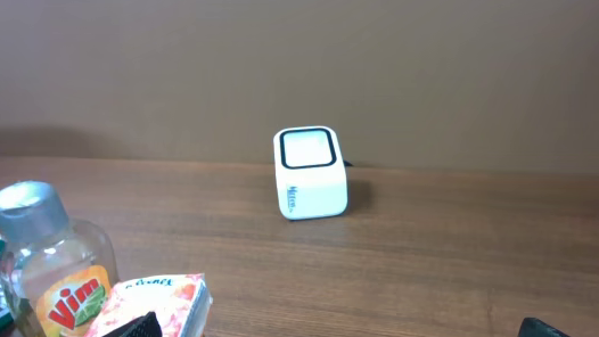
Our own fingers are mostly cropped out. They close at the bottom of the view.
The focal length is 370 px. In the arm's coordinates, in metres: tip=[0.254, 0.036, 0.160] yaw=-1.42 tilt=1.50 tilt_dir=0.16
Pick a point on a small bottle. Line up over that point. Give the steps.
Small bottle: at (59, 277)
Going straight down, the gripper lands: below the picture
Gap right in the picture ≈ -0.170 m
Gap up in the picture ≈ 0.104 m
Picture right, in the arm's axes = (cos(yaw), sin(yaw)) = (cos(-1.42), sin(-1.42)) = (0.150, -0.989)
Picture up, in the arm's axes = (-sin(yaw), cos(yaw)) = (0.989, 0.150)
Move = gap right × picture right + gap up × picture up = -0.170 × (0.150, -0.989) + 0.104 × (0.989, 0.150) = (0.077, 0.184) m
Goal = tip + move = (0.254, 0.036) + (0.077, 0.184) = (0.331, 0.220) m
Distance to move = √(0.077² + 0.184²) = 0.199 m
Lined up before the move (within 0.02 m)? 0.199 ≥ 0.02, so no
